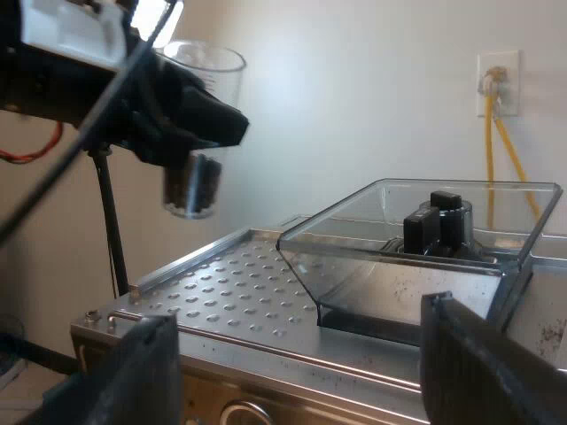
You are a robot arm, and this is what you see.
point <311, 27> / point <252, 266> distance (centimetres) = 87.2
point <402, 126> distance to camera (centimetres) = 112.7
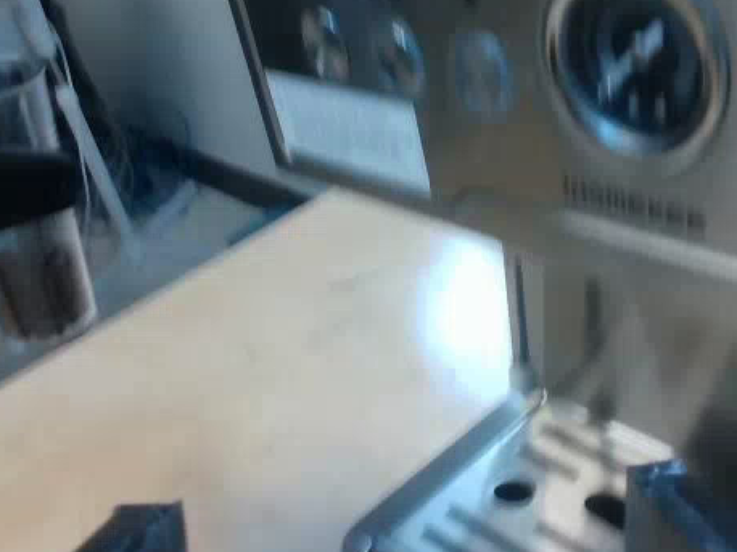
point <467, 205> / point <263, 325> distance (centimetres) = 42.9
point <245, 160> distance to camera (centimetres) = 239.5
